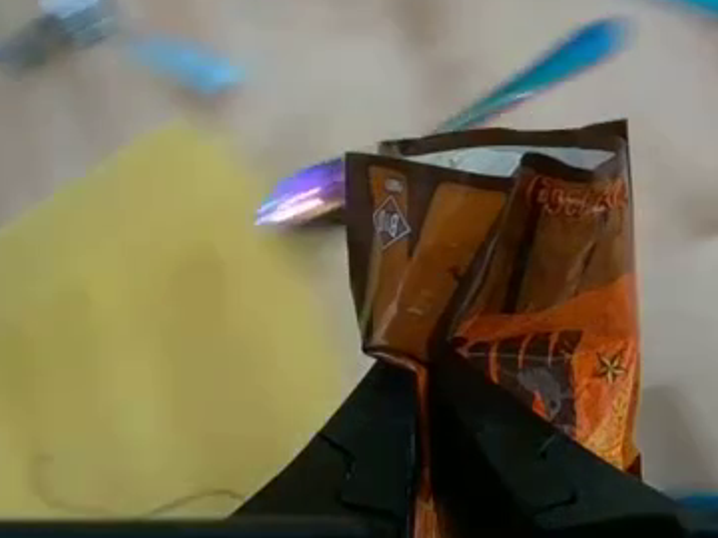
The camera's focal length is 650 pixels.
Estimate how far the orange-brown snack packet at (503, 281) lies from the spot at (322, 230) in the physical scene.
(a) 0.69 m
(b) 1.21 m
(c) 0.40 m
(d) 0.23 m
d
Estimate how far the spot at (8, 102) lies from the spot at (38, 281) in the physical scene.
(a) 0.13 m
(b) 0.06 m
a
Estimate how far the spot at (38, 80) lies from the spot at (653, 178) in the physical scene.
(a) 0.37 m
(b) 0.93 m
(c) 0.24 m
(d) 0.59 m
a
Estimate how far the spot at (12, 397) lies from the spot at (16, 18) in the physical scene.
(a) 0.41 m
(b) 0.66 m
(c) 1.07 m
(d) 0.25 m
d
